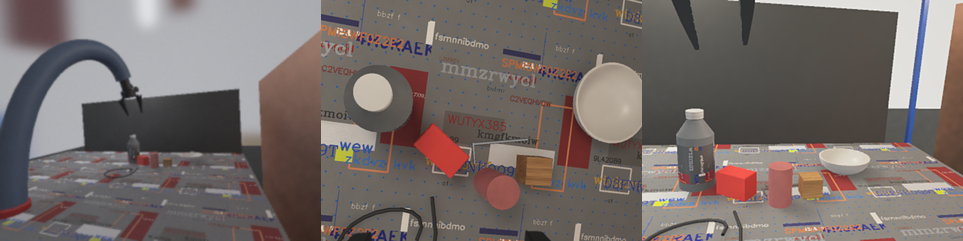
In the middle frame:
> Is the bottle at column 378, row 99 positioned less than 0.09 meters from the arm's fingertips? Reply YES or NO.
NO
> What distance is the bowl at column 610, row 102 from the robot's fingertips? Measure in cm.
38.5 centimeters
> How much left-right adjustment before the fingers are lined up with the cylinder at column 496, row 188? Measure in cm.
right by 5.6 centimeters
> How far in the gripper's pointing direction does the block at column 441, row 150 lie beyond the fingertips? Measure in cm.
20.6 centimeters
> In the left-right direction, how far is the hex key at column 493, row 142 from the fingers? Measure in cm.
right by 6.3 centimeters
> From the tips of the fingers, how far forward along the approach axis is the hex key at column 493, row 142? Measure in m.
0.256 meters
